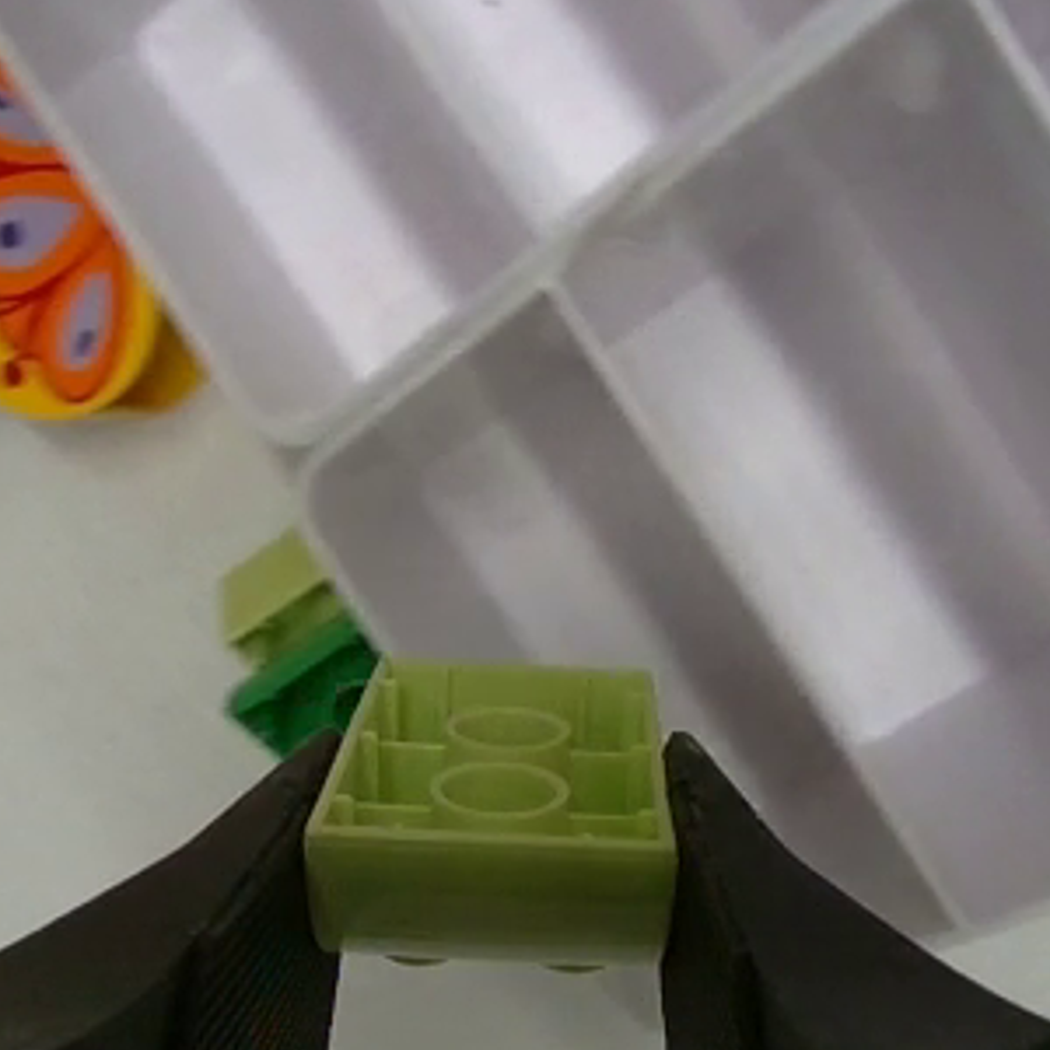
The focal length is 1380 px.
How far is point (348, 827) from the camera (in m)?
0.116
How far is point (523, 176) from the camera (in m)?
0.245
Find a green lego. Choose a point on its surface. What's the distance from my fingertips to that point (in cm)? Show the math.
Where the fingertips would meet: pixel (502, 768), depth ~ 14.9 cm
Green lego: pixel (495, 824), depth ~ 11.9 cm
Ahead = object depth - fingertip depth = 11.9 - 14.9 = -3.0 cm
Right of the fingertips ~ 0.1 cm
Down from the fingertips ~ 0.1 cm
Straight-line distance = sqrt(ahead**2 + right**2 + down**2) = sqrt((-3.0)**2 + 0.1**2 + 0.1**2) = 3.0 cm
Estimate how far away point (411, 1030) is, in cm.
27.3
